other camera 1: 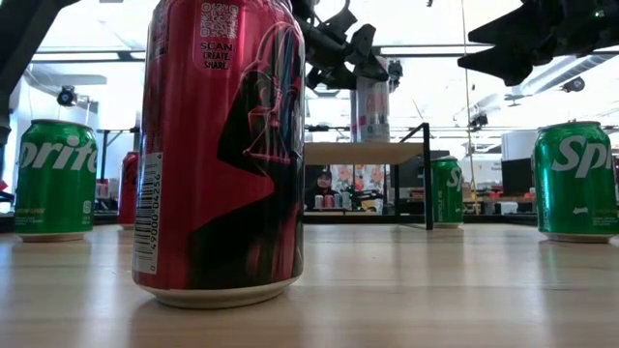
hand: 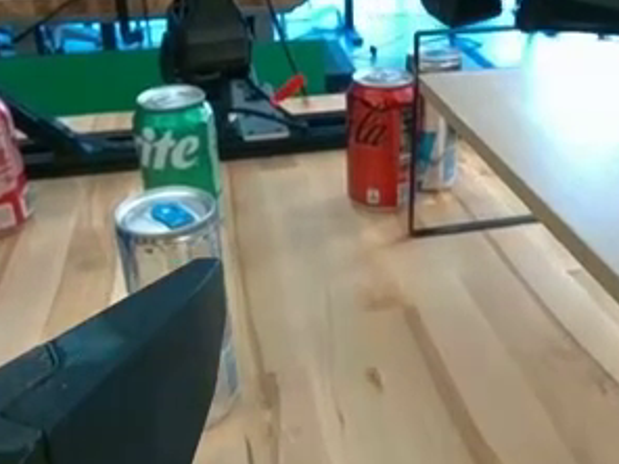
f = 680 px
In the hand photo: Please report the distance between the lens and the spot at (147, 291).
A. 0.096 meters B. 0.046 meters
A. 0.096 meters
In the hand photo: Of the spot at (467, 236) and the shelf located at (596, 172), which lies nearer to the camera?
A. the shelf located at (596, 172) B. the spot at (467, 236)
A. the shelf located at (596, 172)
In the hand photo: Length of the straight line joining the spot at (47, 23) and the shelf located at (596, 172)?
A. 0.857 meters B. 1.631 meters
B. 1.631 meters
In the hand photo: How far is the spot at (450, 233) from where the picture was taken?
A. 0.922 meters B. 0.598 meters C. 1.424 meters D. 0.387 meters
B. 0.598 meters
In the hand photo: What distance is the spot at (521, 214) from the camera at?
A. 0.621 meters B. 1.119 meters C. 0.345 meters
A. 0.621 meters
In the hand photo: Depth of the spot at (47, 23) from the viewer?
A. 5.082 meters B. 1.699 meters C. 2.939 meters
B. 1.699 meters
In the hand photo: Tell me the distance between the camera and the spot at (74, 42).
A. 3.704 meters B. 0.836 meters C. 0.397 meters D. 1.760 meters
D. 1.760 meters
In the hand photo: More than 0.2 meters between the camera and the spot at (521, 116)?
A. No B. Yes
B. Yes
